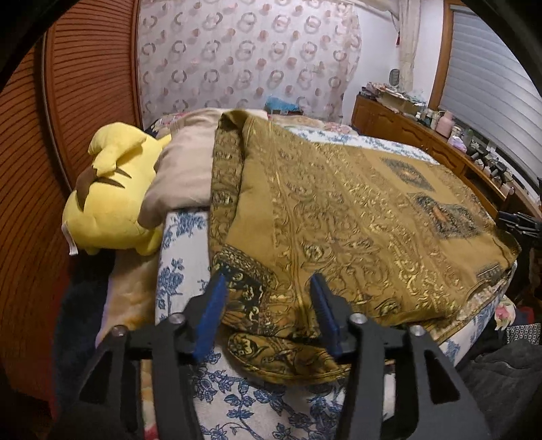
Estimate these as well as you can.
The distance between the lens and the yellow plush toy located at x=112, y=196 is 0.327 metres.
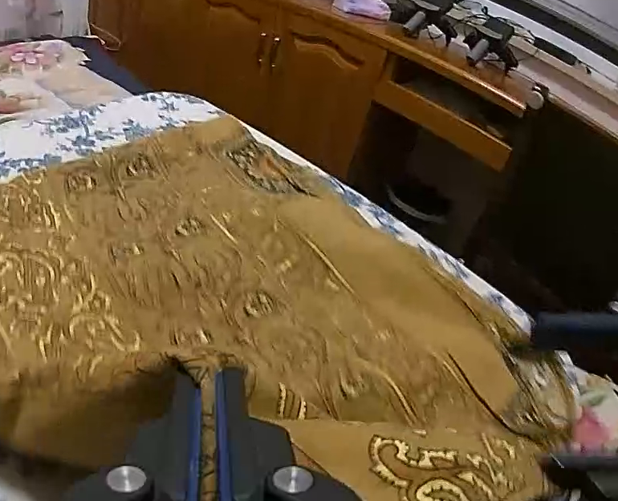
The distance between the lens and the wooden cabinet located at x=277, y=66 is 1.462 metres.
